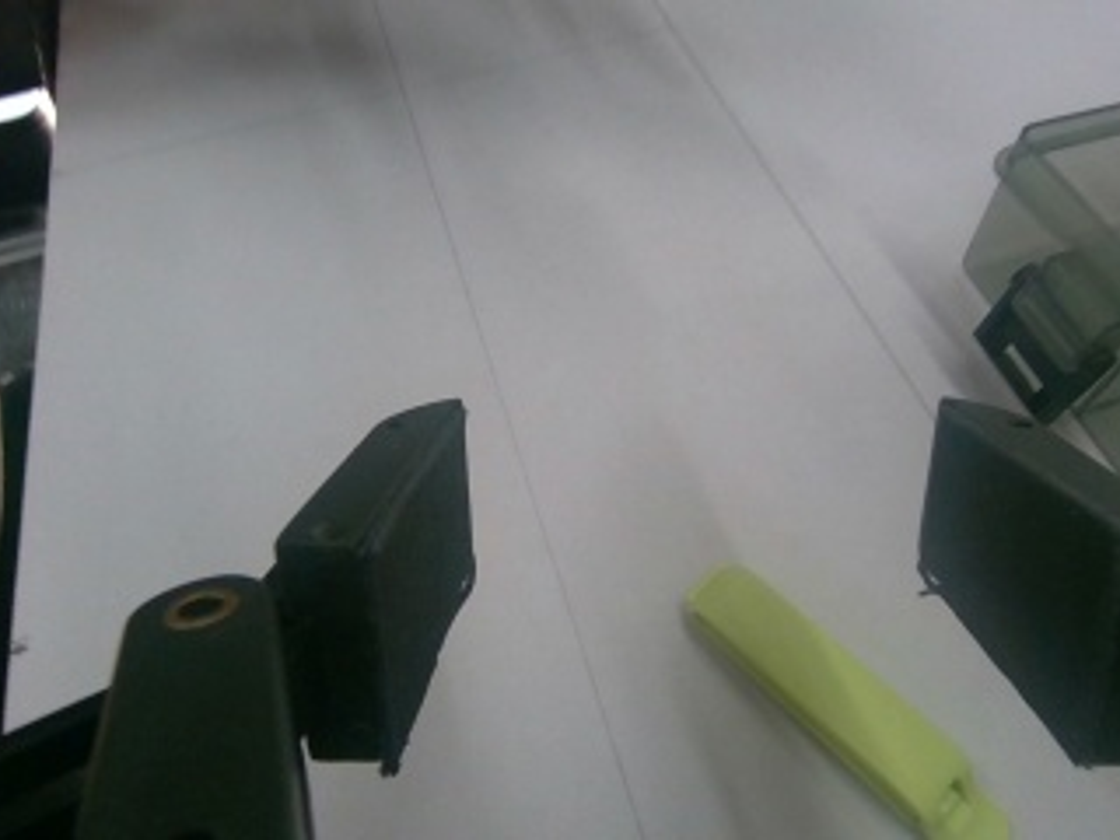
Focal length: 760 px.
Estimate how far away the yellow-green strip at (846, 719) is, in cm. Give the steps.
Actual span: about 1.5 cm
Edge pixels: (824, 744), (883, 679)
Apparent span = sqrt((883 - 824)^2 + (744 - 679)^2) = 88 px
Distance from the camera = focal length * actual span / apparent span = 760 * 1.5 / 88 = 13.0 cm
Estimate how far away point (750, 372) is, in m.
0.182
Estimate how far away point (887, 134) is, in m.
0.225
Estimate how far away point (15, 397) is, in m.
0.188
